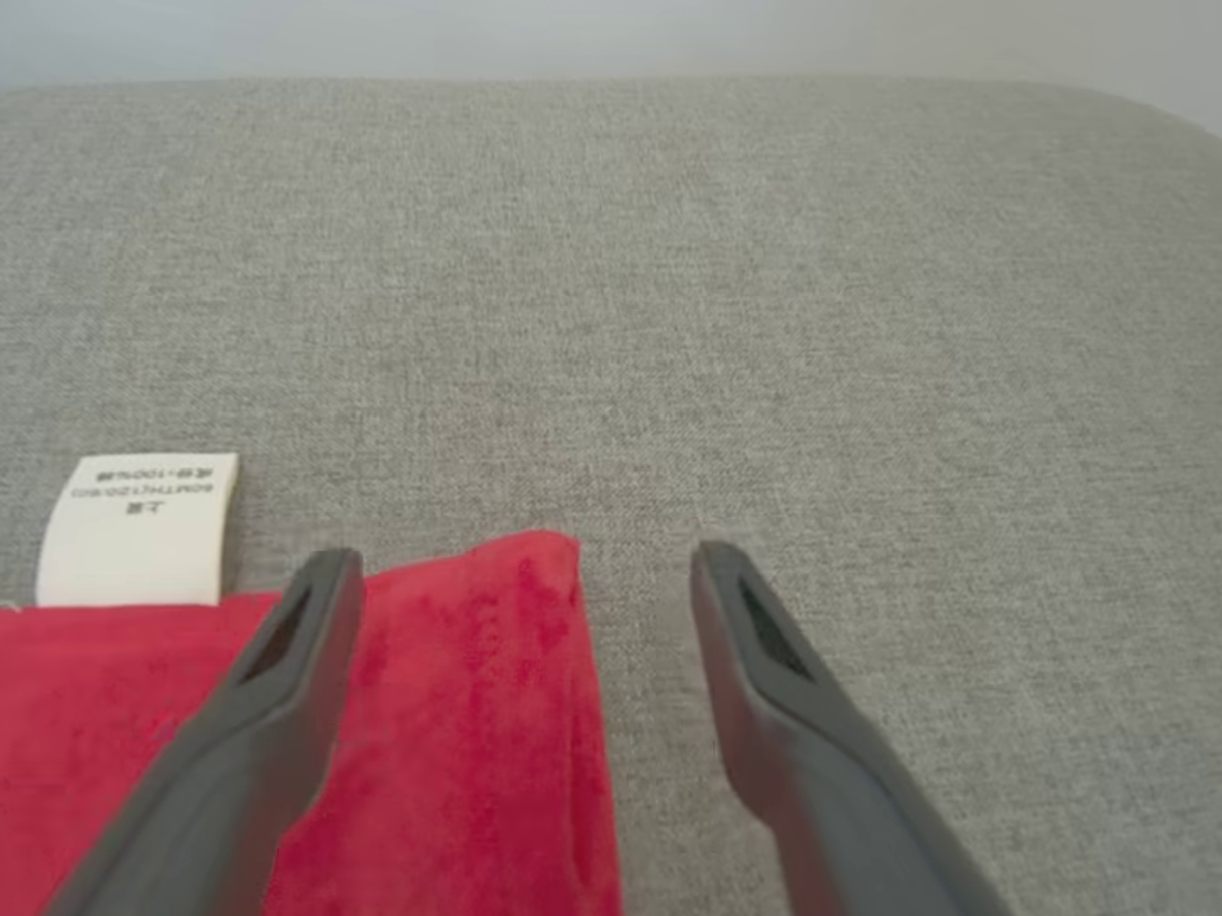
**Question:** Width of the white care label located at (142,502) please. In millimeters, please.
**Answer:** 29 millimetres

